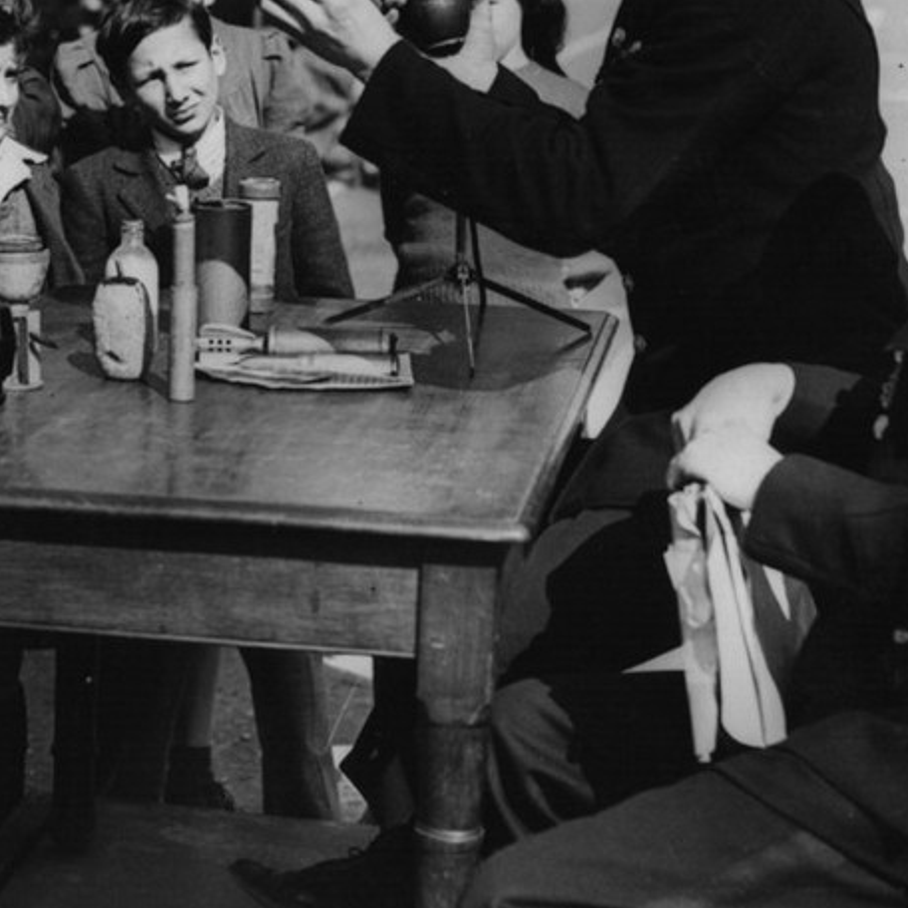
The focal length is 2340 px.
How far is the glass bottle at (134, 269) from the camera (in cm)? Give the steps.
Edge pixels: (128, 219), (153, 330)
Real span: about 17.6 cm
Span in the image = sqrt((153 - 128)^2 + (330 - 219)^2) = 114 px
Depth = focal length * real span / span in the image = 2340 * 17.6 / 114 = 361.3 cm
